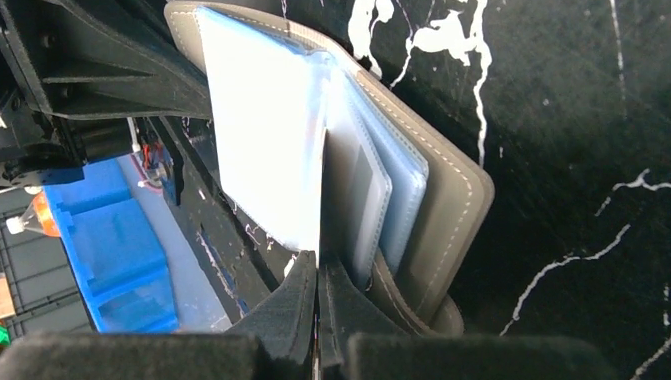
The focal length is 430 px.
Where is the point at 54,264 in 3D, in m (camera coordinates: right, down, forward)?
(-1.524, 0.403, 2.280)

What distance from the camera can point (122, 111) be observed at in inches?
7.89

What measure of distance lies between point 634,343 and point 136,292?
621 millimetres

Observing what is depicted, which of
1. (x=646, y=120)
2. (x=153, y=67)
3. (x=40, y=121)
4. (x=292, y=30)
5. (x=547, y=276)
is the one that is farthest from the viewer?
(x=40, y=121)

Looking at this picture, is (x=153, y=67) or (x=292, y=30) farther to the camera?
(x=153, y=67)

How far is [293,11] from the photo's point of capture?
0.536 feet

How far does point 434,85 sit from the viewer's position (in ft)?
0.394

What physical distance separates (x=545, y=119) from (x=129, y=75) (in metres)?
0.166

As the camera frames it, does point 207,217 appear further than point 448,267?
Yes

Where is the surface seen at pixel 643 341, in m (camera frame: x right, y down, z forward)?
(0.067, 0.033, 0.095)

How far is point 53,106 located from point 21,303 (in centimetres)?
247.4

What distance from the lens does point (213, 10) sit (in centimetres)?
16.7

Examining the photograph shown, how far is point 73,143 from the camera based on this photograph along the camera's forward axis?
1.278 ft

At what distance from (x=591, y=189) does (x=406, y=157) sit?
0.149ft

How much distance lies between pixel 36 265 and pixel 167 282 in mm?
2126

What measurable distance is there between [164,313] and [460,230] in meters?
0.663

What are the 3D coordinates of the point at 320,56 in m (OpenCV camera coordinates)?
(-0.005, -0.046, 0.149)

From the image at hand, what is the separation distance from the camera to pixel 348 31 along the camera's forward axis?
0.142 meters

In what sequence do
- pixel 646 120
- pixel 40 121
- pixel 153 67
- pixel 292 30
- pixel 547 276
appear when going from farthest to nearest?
pixel 40 121, pixel 153 67, pixel 292 30, pixel 547 276, pixel 646 120

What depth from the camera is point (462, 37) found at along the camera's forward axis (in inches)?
4.26

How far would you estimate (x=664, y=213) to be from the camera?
3.30 inches

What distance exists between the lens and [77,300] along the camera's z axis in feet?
7.154
